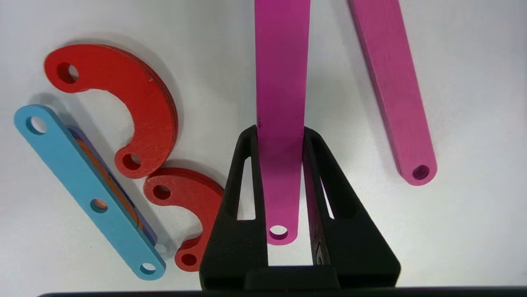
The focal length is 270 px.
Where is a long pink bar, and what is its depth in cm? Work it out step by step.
Location: (377, 17)
Opposite edges: (376, 95), (417, 83)
Apparent span = √((417 - 376)² + (95 - 83)²) = 43 px
True span ≈ 1.9 cm
Depth = focal length · true span / apparent span = 270 · 1.9 / 43 = 11.9 cm
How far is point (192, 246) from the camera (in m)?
0.163
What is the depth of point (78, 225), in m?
0.166
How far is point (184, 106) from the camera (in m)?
0.137
